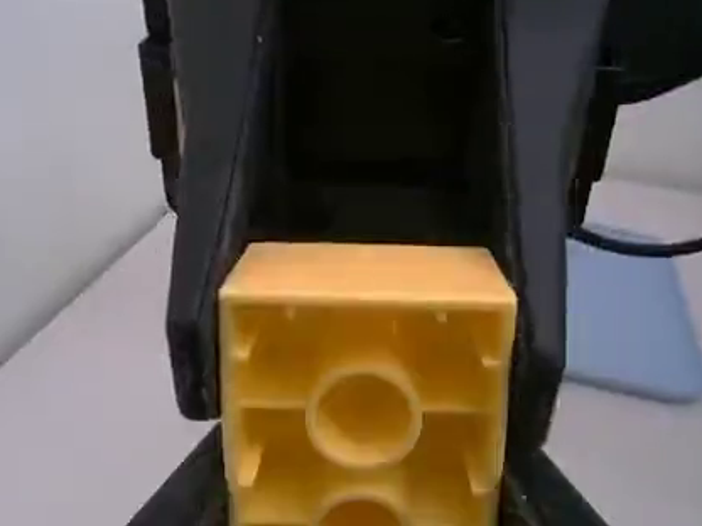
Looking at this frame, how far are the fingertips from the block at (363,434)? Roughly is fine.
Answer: 2 cm
